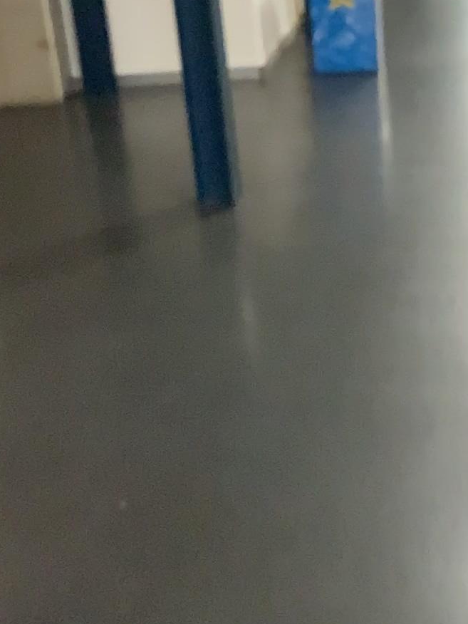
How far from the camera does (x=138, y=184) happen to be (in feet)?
15.9

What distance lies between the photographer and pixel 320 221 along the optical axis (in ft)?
13.9

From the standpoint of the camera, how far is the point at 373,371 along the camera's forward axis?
3133 mm

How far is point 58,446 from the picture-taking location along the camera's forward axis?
2.94 m

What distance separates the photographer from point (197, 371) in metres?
3.26

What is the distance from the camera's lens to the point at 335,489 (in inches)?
104

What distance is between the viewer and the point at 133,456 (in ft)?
9.39

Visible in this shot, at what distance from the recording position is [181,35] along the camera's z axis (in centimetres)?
428
